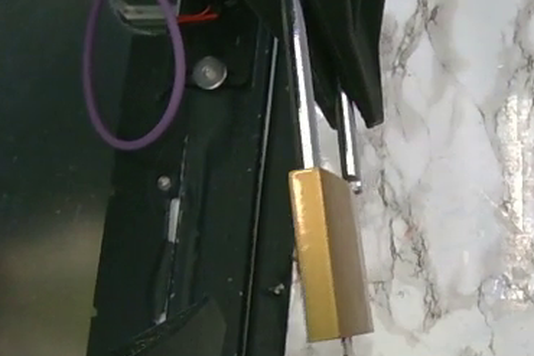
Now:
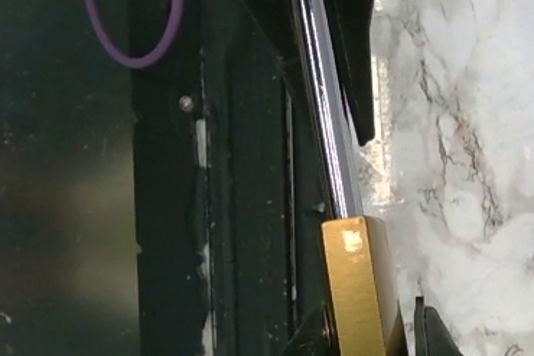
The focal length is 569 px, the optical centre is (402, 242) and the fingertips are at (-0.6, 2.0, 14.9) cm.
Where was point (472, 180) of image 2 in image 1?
[417, 277]
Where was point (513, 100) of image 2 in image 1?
[456, 211]
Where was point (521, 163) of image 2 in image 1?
[460, 266]
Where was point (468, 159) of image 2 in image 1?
[414, 258]
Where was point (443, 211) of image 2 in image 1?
[389, 301]
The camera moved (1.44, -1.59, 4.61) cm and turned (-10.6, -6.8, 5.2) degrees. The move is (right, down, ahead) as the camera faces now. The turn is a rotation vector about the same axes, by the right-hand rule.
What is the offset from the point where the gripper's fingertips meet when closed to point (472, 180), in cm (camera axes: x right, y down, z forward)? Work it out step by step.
Match in image 1: (417, 277)
Lens distortion: small, but the parallax is too slight for a reliable depth
Depth by eye ≈ 38.6 cm
Right of the camera = (x − centre x) × depth ÷ focal length = (472 − 402) × 38.6 ÷ 569 = 4.7 cm
Down from the camera = (y − centre y) × depth ÷ focal length = (180 − 242) × 38.6 ÷ 569 = -4.2 cm
From the fingertips = (right, down, depth) − fingertips = (4.7, -4.2, 38.6) − (-0.6, 2.0, 14.9) = (5.3, -6.2, 23.7) cm
Would the fingertips close on that exact spot? no
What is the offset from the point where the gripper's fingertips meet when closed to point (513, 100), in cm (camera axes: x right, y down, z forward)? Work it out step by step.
Match in image 1: (456, 211)
Lens distortion: small
Without the rotation = (456, 211) rotated by (10.6, 6.8, -5.2) degrees = (520, 93)
Parallax in x = 520 − 513 = 7 px, too small to triangulate
Depth by eye ≈ 37.9 cm
Right of the camera = (x − centre x) × depth ÷ focal length = (513 − 402) × 37.9 ÷ 569 = 7.4 cm
Down from the camera = (y − centre y) × depth ÷ focal length = (100 − 242) × 37.9 ÷ 569 = -9.5 cm
From the fingertips = (right, down, depth) − fingertips = (7.4, -9.5, 37.9) − (-0.6, 2.0, 14.9) = (8.0, -11.5, 23.0) cm
Would the fingertips close on that exact spot? no
